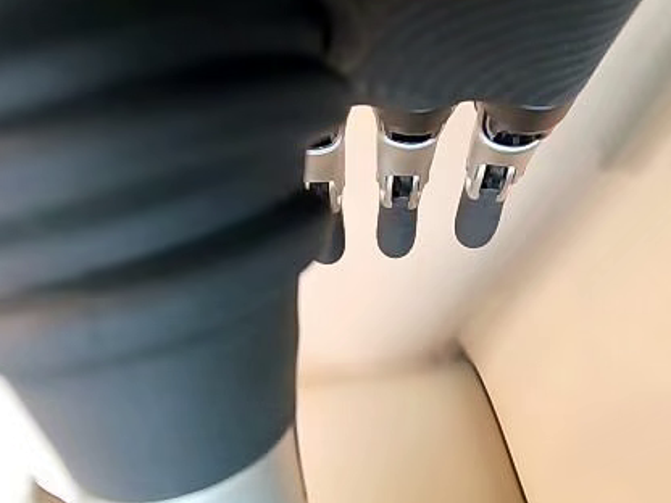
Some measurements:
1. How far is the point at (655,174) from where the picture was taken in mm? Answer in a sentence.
The point at (655,174) lies at roughly 159 millimeters from the camera.
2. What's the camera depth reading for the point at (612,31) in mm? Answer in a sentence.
The point at (612,31) lies at roughly 72 millimeters from the camera.
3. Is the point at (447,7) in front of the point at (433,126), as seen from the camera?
yes
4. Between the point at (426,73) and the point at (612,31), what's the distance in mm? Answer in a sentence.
The distance of the point at (426,73) from the point at (612,31) is about 27 millimeters.
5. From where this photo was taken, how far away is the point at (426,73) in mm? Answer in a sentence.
The camera depth at the point at (426,73) is 74 millimeters.
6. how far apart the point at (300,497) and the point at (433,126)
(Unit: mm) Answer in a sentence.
Measured in 3D, the distance from the point at (300,497) to the point at (433,126) is 94 millimeters.
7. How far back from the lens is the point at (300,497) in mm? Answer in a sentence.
The photo places the point at (300,497) at a depth of 82 millimeters.
